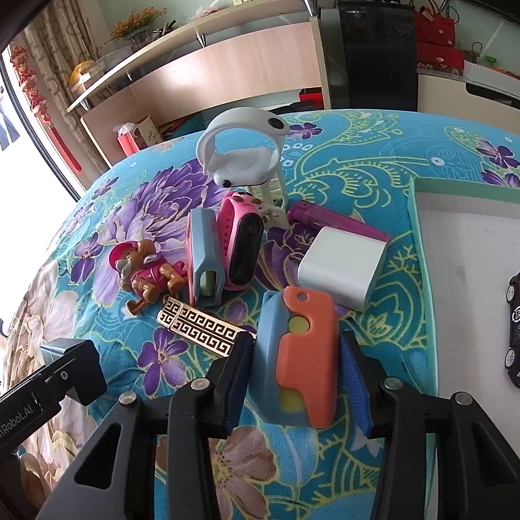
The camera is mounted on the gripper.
Query: To drag the white charger block seen at (342, 264) away from the pink watch, should I pull it leftward in the picture?
Result: No.
Query: Coming at the pink watch from the side opposite the white charger block seen at (342, 264): is that the left or right in the camera image?
Result: Left.
Query: If the items were listed from top to bottom as they appear in the image, would the pink watch come before the gold patterned bar?
Result: Yes.
Query: To crop the pink watch out of the photo while keeping the gold patterned bar, which edge should you trim from: top or bottom?
Result: Top.
